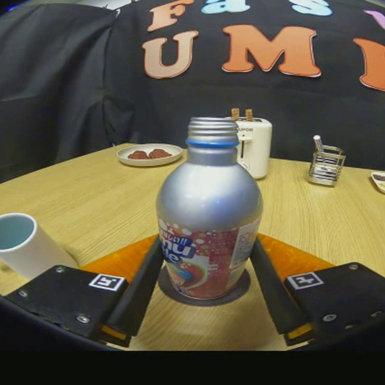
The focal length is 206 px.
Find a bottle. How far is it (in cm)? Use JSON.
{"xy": [208, 215], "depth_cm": 9.2}
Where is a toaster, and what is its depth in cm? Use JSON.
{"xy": [255, 147], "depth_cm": 46.7}
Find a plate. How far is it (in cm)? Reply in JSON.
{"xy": [149, 153], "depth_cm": 62.5}
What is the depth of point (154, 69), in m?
0.771
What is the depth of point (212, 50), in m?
0.650
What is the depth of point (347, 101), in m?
0.529
